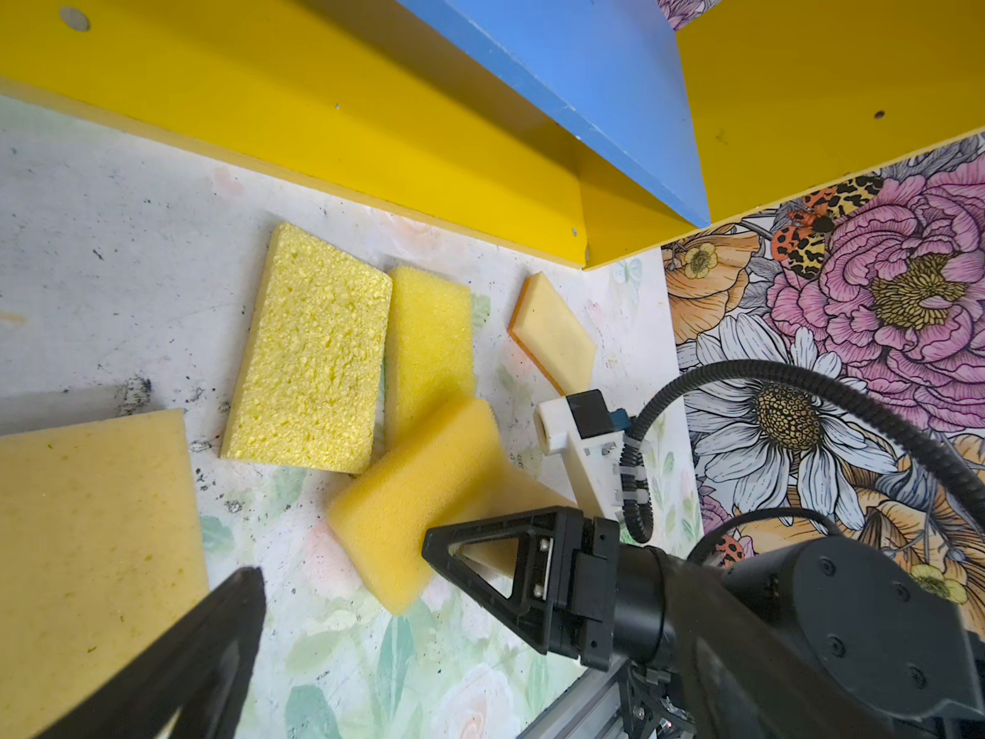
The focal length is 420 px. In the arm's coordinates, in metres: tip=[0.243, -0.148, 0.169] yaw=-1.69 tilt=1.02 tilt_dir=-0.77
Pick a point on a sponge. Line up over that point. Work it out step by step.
Sponge: at (305, 396)
Going straight down, the gripper lands at: (235, 537)
Error right in the image ~ 0.020 m
Error up in the image ~ 0.066 m
Image right, in the arm's axes = (cos(yaw), sin(yaw)) = (cos(-1.69), sin(-1.69)) = (-0.119, -0.993)
Image up, in the arm's axes = (-sin(yaw), cos(yaw)) = (0.993, -0.119)
Move = error right * image right + error up * image up = 0.020 * (-0.119, -0.993) + 0.066 * (0.993, -0.119) = (0.063, -0.028) m
New position = tip + move = (0.243, -0.148) + (0.063, -0.028) = (0.306, -0.176) m
Length of the move = sqrt(0.063**2 + (-0.028)**2) = 0.069 m
Lined up already (within 0.02 m)? 0.069 >= 0.02, so no
